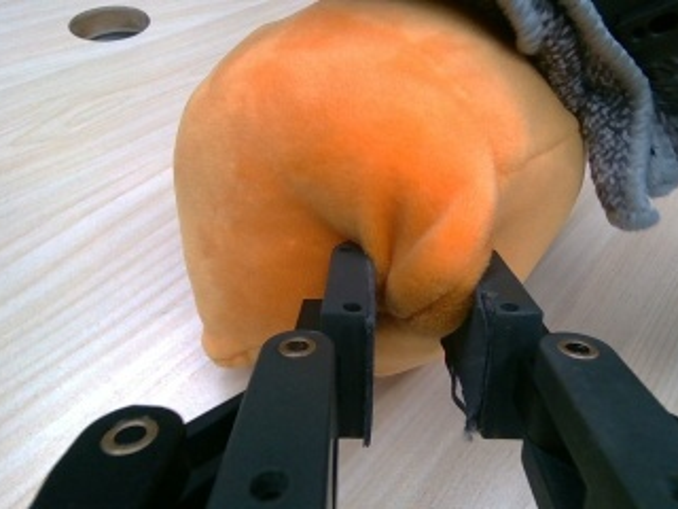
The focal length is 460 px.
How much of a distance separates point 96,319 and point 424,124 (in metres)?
0.153

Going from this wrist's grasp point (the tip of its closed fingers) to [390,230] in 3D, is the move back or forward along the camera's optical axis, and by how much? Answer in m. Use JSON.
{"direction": "back", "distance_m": 0.029}

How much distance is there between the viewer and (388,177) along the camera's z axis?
78mm

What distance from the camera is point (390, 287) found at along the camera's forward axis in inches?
3.31

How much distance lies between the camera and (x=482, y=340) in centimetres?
7.5

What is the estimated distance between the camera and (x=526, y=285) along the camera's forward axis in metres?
0.194

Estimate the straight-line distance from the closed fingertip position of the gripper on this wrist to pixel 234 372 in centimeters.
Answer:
8.4

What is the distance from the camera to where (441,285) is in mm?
77

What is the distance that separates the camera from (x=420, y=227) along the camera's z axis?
0.257 feet

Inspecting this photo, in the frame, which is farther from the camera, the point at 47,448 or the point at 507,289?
the point at 47,448

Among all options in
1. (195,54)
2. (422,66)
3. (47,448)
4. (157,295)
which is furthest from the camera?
(195,54)

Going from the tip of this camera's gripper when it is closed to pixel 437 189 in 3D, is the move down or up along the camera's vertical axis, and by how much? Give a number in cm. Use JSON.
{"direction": "up", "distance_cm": 1.8}

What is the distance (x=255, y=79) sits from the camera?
8.7cm

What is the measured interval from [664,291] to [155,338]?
0.214 m

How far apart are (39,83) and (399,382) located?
261 mm

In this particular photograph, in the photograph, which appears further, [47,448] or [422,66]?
[47,448]

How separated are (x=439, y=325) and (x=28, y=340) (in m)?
0.158

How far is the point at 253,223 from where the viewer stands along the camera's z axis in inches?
3.85

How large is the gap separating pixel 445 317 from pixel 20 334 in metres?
0.163

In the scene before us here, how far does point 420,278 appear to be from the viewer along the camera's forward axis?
0.255ft

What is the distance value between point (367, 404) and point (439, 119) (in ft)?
0.160

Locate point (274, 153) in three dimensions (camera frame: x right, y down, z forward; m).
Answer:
(-0.012, -0.019, 0.087)

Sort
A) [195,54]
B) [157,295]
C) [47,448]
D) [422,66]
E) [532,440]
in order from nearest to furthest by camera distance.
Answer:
1. [532,440]
2. [422,66]
3. [47,448]
4. [157,295]
5. [195,54]

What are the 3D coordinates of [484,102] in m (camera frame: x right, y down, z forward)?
(0.029, -0.030, 0.089)

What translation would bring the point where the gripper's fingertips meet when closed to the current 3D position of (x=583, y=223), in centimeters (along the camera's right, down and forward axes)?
(10.3, -2.3, 10.6)

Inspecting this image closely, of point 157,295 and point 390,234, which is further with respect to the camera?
point 157,295

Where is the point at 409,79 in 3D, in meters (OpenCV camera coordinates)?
(0.013, -0.031, 0.081)
